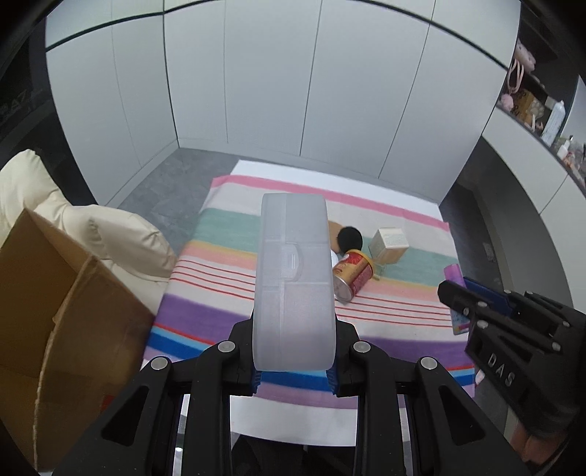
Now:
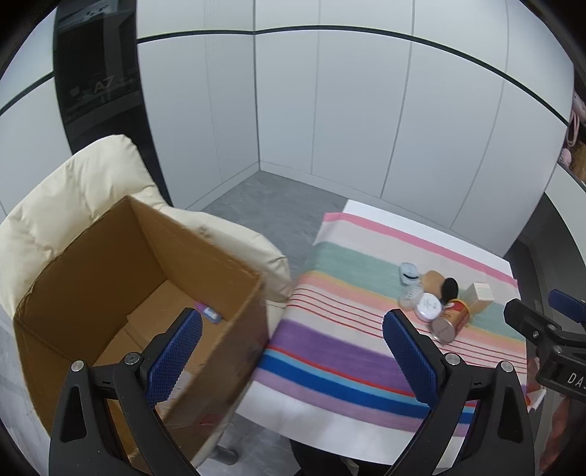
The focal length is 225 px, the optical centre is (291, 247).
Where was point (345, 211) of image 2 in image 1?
[233, 173]
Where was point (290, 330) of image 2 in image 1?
[169, 305]
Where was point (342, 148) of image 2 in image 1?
[255, 111]
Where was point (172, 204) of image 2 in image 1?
[93, 200]
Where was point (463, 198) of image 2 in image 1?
[389, 146]
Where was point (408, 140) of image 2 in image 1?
[321, 93]
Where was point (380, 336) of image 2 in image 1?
[262, 300]
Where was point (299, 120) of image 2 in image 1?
[210, 91]
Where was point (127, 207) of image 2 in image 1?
[28, 218]
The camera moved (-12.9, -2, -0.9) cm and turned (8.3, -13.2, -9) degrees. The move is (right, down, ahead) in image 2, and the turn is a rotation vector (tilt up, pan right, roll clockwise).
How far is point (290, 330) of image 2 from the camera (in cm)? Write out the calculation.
Match in image 1: (169, 305)
Lens distortion: too large to triangulate
Depth ≈ 33.4 cm
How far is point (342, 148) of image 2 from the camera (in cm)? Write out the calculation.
Match in image 1: (255, 111)
Lens distortion: too large to triangulate
Depth ≈ 117.3 cm
